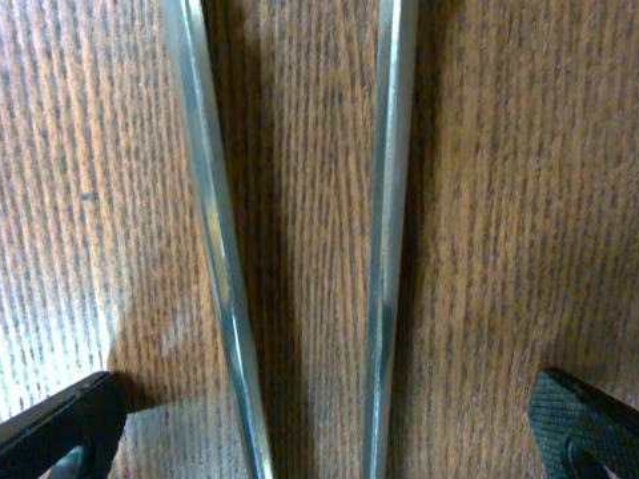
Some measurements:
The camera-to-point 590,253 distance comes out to 85 millimetres.
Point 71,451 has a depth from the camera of 79 millimetres.
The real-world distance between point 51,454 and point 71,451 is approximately 7 millimetres.
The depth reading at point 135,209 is 85 millimetres.
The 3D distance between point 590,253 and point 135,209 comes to 91 millimetres.
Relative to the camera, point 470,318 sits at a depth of 90 millimetres.
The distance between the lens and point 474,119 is 78 millimetres.
